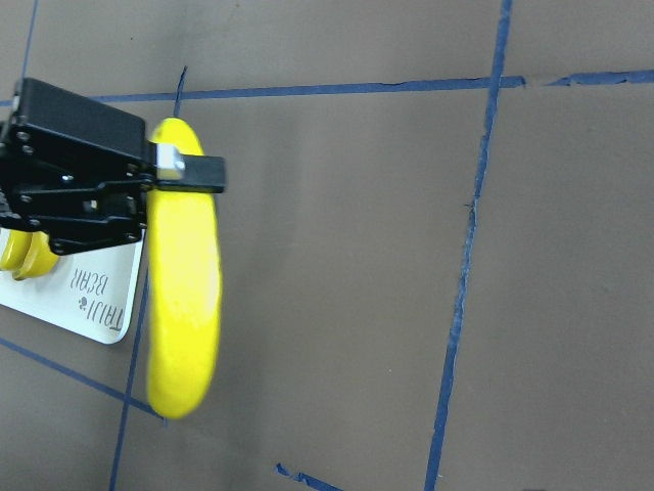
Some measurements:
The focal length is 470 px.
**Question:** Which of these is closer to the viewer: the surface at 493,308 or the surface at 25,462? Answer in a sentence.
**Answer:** From the camera's viewpoint, the closer of the surface at 493,308 and the surface at 25,462 is the surface at 493,308.

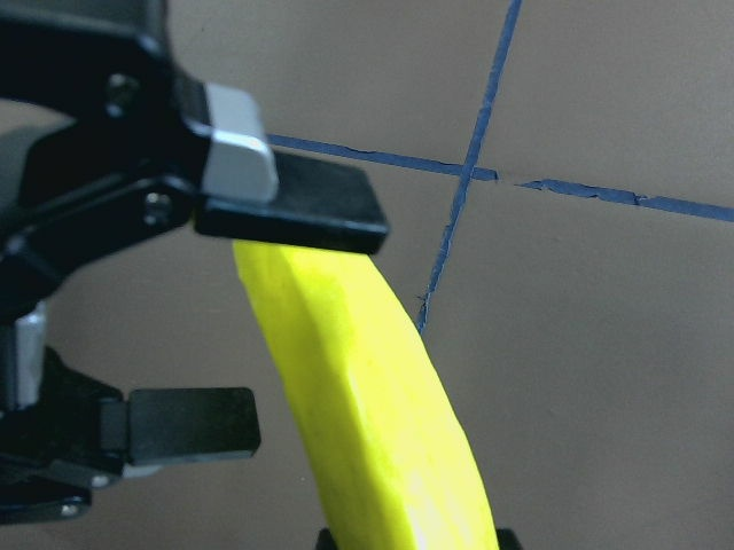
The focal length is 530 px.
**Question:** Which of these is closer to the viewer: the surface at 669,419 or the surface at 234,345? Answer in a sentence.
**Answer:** From the camera's viewpoint, the closer of the surface at 669,419 and the surface at 234,345 is the surface at 669,419.

